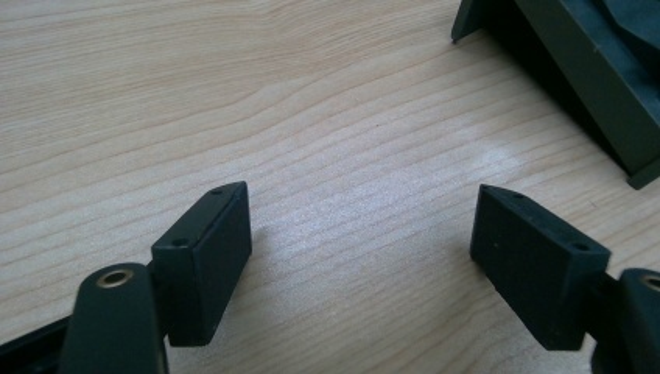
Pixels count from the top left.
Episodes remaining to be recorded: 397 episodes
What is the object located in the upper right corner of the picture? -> It is a dark, angular object with straight edges, only part of which is visible.
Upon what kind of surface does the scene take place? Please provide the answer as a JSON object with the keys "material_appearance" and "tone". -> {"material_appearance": "wood grain", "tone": "light"}
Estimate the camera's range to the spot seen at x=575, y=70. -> Somewhere near 117 millimetres.
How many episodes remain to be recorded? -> There are 397 episodes remaining to be recorded.
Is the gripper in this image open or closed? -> The gripper is open.
